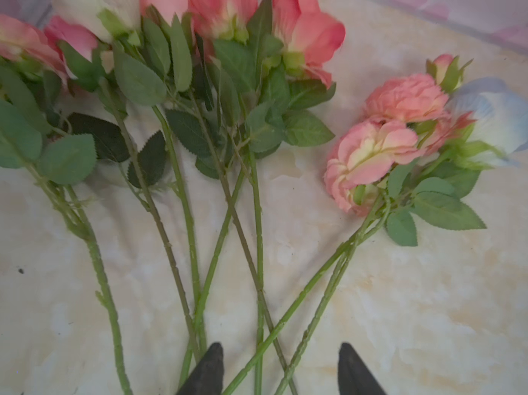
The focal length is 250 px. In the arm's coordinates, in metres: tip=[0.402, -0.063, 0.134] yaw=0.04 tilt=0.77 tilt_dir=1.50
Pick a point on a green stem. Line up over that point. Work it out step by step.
Green stem: at (103, 82)
Spot straight below the gripper: (261, 327)
Error right in the image ≈ -0.135 m
Error up in the image ≈ 0.184 m
Image right, in the arm's axes = (cos(yaw), sin(yaw)) = (cos(0.04), sin(0.04)) = (0.999, 0.040)
Image up, in the arm's axes = (-sin(yaw), cos(yaw)) = (-0.040, 0.999)
Move = error right × image right + error up × image up = -0.135 × (0.999, 0.040) + 0.184 × (-0.040, 0.999) = (-0.142, 0.178) m
Target = tip + move = (0.402, -0.063) + (-0.142, 0.178) = (0.260, 0.115) m
Length of the move = √((-0.142)² + 0.178²) = 0.228 m
Lined up before moving (within 0.02 m)? 0.228 ≥ 0.02, so no
